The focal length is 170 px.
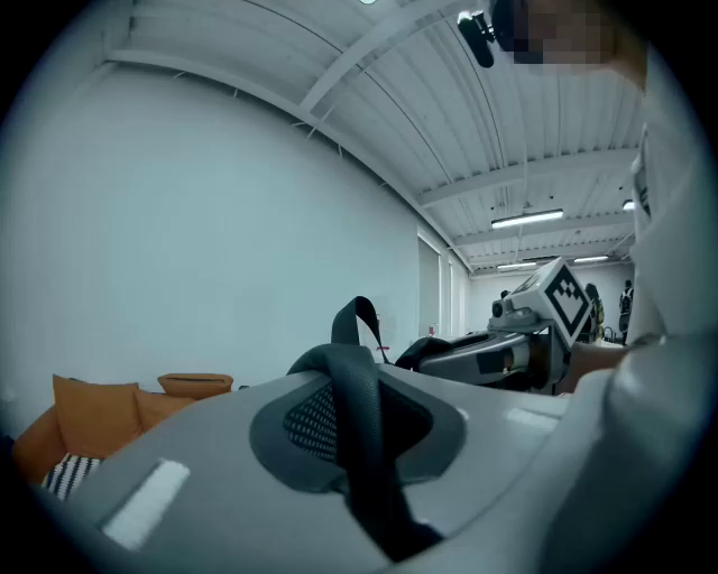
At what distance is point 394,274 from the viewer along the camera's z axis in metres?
2.01

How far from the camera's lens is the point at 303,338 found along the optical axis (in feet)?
3.69

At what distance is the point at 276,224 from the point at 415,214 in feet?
7.80

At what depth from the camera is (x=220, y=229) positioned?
0.81 m

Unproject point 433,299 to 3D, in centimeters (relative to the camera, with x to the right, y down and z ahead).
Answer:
(147.5, 29.7, 313.3)

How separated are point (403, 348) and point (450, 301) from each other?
2.51 metres

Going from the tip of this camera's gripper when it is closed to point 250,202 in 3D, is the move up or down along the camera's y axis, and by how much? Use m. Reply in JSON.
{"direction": "up", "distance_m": 0.595}

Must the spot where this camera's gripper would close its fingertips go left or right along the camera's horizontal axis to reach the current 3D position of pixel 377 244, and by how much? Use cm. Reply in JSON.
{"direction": "right", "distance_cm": 20.7}

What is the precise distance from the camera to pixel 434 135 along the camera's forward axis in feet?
4.44

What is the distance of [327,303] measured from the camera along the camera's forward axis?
1.29m

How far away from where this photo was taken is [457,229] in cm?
332.2

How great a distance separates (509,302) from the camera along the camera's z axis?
0.541 ft

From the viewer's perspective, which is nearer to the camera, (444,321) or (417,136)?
(417,136)

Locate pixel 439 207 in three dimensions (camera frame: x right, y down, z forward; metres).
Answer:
(1.432, -1.358, 2.671)

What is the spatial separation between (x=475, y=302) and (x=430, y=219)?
129.64 inches

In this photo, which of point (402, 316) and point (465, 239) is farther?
point (465, 239)

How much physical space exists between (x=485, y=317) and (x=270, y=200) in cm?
553.9

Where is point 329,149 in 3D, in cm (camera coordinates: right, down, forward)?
(-29.2, -138.2, 144.7)

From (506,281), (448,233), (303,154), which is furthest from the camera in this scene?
(506,281)

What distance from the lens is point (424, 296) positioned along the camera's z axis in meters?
2.81

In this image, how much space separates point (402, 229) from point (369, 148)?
1124 mm

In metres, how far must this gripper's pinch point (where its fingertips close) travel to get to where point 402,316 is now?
2.04

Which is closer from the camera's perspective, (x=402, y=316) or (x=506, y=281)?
(x=402, y=316)

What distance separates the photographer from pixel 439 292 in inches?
134.87

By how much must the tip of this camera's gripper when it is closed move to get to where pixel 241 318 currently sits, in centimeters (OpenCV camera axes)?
(-68.1, 14.6, 75.1)

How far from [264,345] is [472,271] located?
217.91 inches

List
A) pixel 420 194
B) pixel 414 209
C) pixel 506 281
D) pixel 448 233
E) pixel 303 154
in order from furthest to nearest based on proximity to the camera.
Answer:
pixel 506 281 → pixel 448 233 → pixel 414 209 → pixel 420 194 → pixel 303 154
